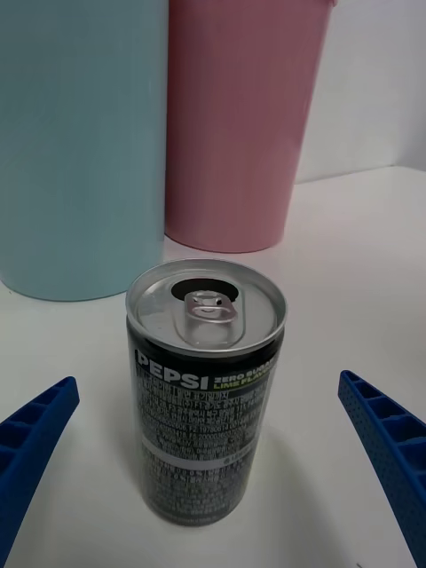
Input: Measure the light blue bin @ column 80, row 142 to the can @ column 206, row 390, straight line. Use cm.
Output: 19.1 centimeters
Input: Estimate the distance from the camera to the can @ column 206, row 390. Use cm.
Output: 10.3 centimeters
Input: Checking: how far is pixel column 297, row 343 from pixel column 335, row 357 in cm?
Output: 2.8 centimeters
Input: which is deeper pixel column 224, row 32 or the light blue bin @ column 80, row 142
Output: pixel column 224, row 32
Input: I'd like the distance from the camera to pixel column 78, row 293. Use cm.
Output: 28.0 centimeters
Input: Need to know if pixel column 51, row 22 is further from the camera than pixel column 297, row 343. (yes/no)
Output: no
